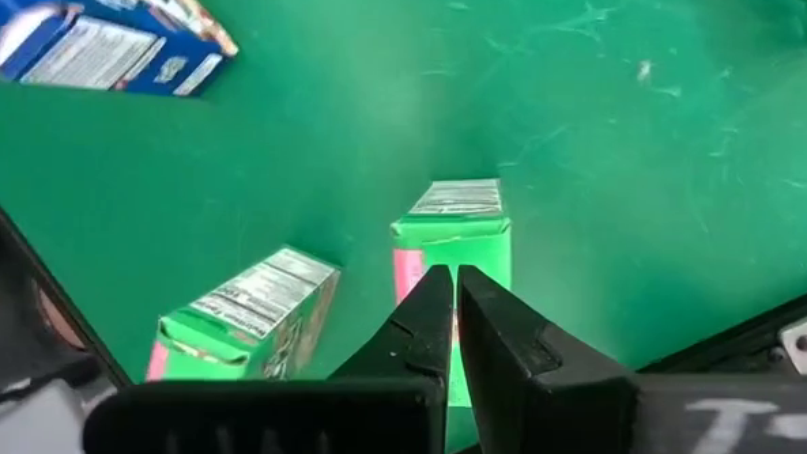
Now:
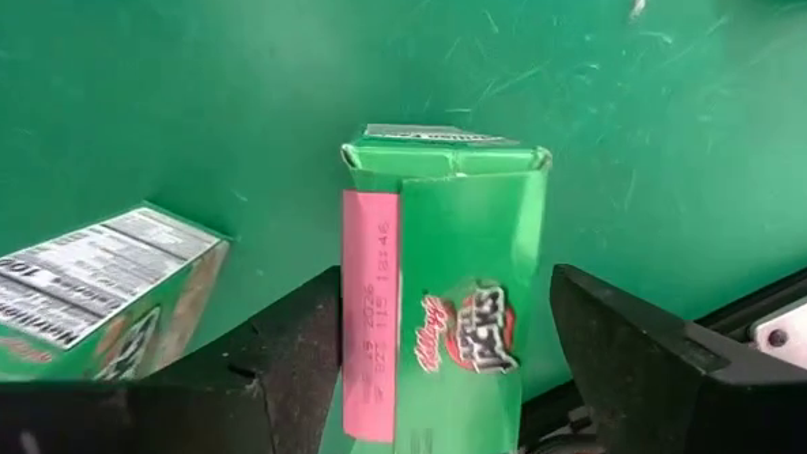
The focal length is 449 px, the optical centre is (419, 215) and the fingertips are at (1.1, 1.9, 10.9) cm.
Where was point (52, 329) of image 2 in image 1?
[253, 328]
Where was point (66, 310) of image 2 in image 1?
[257, 317]
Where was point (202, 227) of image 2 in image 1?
[322, 261]
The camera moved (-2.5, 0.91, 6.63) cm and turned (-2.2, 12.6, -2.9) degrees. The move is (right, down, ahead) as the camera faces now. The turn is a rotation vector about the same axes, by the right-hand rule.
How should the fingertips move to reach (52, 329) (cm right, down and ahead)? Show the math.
Same point in image 1: (253, 328)
Lens distortion: small
With the camera's turn undone = (253, 328) rotated by (2.2, -12.6, 2.9) degrees = (125, 310)
Parallax in x = 125 - 52 = 73 px
Pixels from centre = 125 - 419 = -294 px
Depth = (focal length · move right - pixels from centre · move ahead) / parallax = (449 · (-2.5) - (-294) · 6.63) / 73 = (-1122.5 - (-1949.22)) / 73 = 826.72 / 73 = 11.3 cm
Right of the camera ≈ -9.4 cm
Down from the camera ≈ 3.0 cm
From the fingertips = (right, down, depth) - fingertips = (-9.4, 3.0, 11.3) - (1.1, 1.9, 10.9) = (-10.5, 1.1, 0.4) cm
Is that point where the fingertips would close? no
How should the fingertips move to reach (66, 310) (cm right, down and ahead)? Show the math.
Same point in image 1: (257, 317)
Lens distortion: small
With the camera's turn undone = (257, 317) rotated by (2.2, -12.6, 2.9) degrees = (130, 298)
Parallax in x = 130 - 66 = 64 px
Pixels from centre = 130 - 419 = -289 px
Depth = (focal length · move right - pixels from centre · move ahead) / parallax = (449 · (-2.5) - (-289) · 6.63) / 64 = (-1122.5 - (-1916.07)) / 64 = 793.57 / 64 = 12.4 cm
Right of the camera ≈ -9.9 cm
Down from the camera ≈ 2.7 cm
From the fingertips = (right, down, depth) - fingertips = (-9.9, 2.7, 12.4) - (1.1, 1.9, 10.9) = (-11.0, 0.8, 1.5) cm
Is that point where the fingertips would close? no
